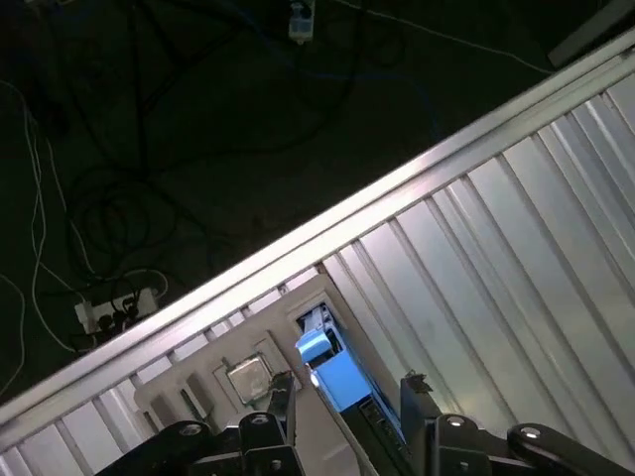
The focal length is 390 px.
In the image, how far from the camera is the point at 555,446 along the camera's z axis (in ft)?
0.322

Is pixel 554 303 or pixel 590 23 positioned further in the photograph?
pixel 590 23

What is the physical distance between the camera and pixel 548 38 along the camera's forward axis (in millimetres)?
1229

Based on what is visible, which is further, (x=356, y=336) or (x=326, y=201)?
(x=326, y=201)

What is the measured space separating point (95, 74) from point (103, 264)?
571 millimetres

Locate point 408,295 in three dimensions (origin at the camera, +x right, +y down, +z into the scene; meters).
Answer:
(0.084, 0.048, 0.362)

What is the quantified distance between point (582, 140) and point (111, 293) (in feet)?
3.971

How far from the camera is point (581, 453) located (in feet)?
0.316

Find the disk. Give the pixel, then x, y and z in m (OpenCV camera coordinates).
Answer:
[335,376], at (0.010, 0.069, 0.202)

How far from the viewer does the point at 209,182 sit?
3.856ft

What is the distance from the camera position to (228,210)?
3.858ft

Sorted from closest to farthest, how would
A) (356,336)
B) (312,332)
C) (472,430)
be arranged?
(472,430) → (312,332) → (356,336)

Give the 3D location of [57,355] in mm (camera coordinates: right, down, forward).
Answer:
(-785, 340, 1170)

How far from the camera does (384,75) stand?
3.938 feet

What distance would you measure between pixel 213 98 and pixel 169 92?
13.4 centimetres

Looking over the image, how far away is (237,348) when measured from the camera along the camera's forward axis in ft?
1.139

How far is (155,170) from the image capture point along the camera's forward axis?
117.3cm

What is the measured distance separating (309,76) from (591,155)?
964 millimetres
